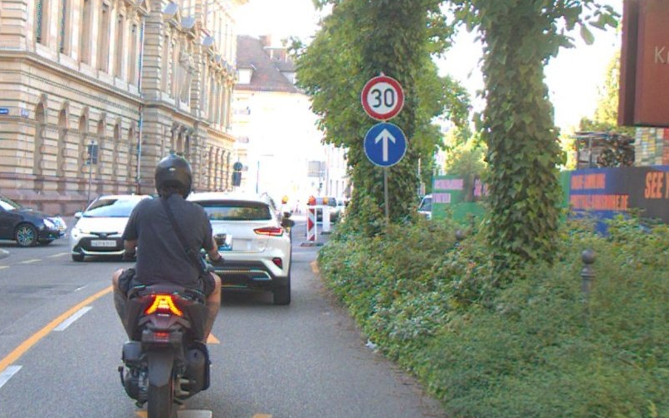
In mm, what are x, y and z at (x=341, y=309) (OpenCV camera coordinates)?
(82, 1259, 17711)

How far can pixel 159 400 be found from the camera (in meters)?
8.14

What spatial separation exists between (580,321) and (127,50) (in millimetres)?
56066

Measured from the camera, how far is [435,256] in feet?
48.3

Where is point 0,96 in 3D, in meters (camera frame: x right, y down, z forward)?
(-11.37, -3.65, 44.79)

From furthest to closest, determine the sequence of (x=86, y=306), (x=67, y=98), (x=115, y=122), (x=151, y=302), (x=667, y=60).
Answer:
(x=115, y=122)
(x=67, y=98)
(x=86, y=306)
(x=667, y=60)
(x=151, y=302)

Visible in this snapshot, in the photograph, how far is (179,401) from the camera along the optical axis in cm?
850

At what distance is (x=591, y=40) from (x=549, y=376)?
4.87 meters

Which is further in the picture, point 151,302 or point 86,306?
point 86,306

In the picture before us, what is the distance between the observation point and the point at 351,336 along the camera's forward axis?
14.6 meters

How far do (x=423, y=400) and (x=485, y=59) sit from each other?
305cm

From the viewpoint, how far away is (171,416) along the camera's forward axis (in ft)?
27.1

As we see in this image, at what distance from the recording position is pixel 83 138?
55.4 metres

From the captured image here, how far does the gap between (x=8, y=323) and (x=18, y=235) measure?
70.1 feet

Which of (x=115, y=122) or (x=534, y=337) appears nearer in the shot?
(x=534, y=337)

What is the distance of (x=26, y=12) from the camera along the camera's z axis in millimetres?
45329

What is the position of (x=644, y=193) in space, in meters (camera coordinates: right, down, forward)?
(4.53, -0.22, 20.46)

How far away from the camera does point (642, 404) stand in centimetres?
691

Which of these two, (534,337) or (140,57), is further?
(140,57)

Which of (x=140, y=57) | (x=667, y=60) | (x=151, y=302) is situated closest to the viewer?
(x=151, y=302)

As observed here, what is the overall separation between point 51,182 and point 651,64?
37.0 m

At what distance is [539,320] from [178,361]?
245cm

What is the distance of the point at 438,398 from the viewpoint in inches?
408
